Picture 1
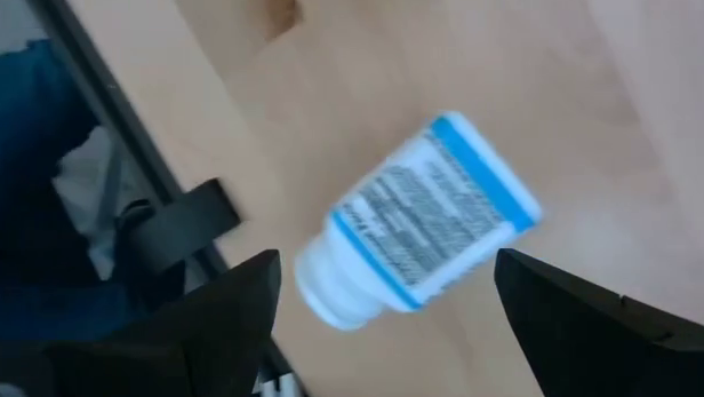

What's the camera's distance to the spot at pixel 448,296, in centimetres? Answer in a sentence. The spot at pixel 448,296 sits about 17.0cm away.
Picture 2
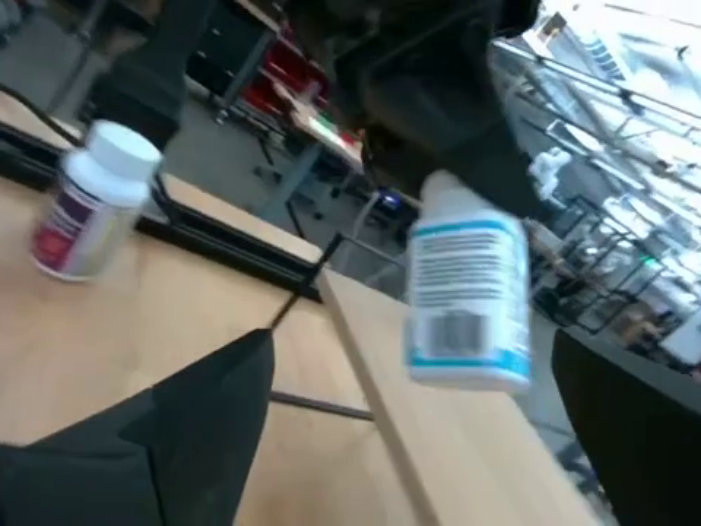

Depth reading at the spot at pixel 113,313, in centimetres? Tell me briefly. 41.0cm.
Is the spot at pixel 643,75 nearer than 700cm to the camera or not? yes
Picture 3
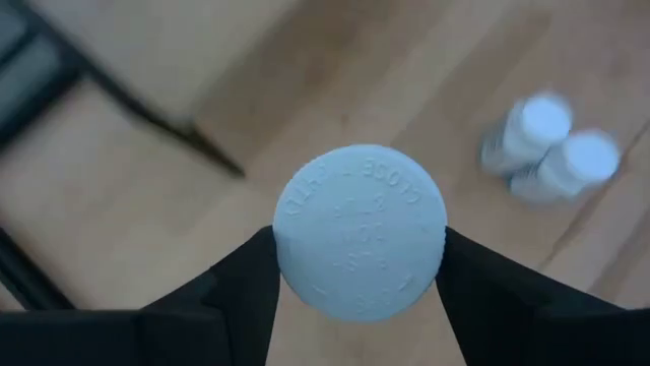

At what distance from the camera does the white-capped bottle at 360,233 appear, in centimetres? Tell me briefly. Around 9.3cm.
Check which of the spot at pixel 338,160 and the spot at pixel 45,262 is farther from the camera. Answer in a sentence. The spot at pixel 45,262 lies farther out.
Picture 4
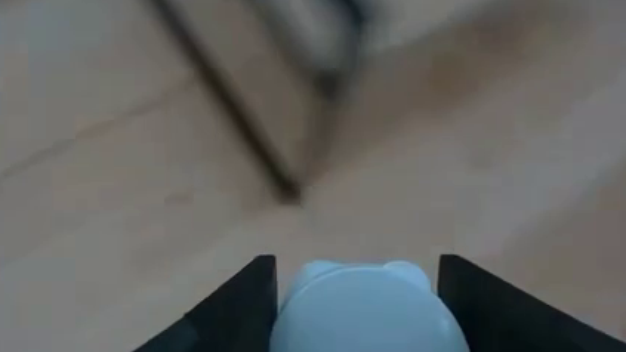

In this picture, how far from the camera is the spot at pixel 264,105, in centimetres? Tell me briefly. Close to 29.6cm.
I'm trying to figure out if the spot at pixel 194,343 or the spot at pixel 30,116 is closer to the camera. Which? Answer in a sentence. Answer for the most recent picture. The spot at pixel 194,343 is nearer.
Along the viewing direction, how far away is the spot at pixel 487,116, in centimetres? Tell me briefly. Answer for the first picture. About 15.1cm.
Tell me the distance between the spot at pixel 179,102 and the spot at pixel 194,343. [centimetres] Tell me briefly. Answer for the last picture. About 24.0cm, straight-line.
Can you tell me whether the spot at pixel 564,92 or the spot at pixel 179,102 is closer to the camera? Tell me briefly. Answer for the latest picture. Closer: the spot at pixel 179,102
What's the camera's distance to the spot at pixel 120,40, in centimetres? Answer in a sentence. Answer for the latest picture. It's about 29.4cm away.
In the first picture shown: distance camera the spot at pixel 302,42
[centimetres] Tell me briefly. 15.6cm.
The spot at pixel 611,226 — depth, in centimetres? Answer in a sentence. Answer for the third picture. I'd estimate 32.4cm.
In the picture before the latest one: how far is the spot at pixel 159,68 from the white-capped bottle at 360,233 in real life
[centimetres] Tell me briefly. Close to 36.9cm.
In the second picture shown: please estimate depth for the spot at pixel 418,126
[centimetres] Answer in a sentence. Its depth is about 17.8cm.
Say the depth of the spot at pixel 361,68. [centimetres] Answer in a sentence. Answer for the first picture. It's roughly 15.4cm from the lens.
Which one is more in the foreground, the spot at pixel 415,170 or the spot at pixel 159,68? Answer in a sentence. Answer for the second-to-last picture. Pretty sure it's the spot at pixel 415,170.
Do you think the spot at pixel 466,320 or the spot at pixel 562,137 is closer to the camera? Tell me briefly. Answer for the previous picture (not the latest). The spot at pixel 466,320, by the look of it.
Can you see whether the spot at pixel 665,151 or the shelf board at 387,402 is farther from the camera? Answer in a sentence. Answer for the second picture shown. It's the spot at pixel 665,151.
